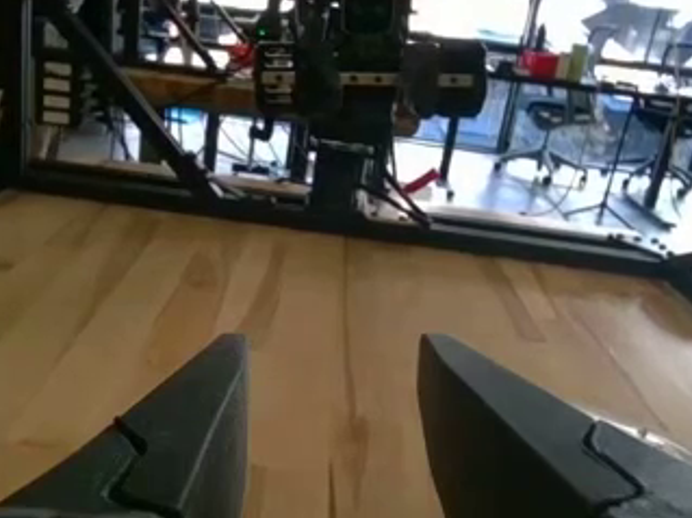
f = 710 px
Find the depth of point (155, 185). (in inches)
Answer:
31.0in
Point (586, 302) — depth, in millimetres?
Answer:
687mm
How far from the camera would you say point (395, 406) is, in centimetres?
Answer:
45.7cm
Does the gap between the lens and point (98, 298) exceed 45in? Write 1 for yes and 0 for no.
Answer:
0
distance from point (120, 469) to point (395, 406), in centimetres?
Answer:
40.5cm
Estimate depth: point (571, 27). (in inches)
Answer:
169.4in
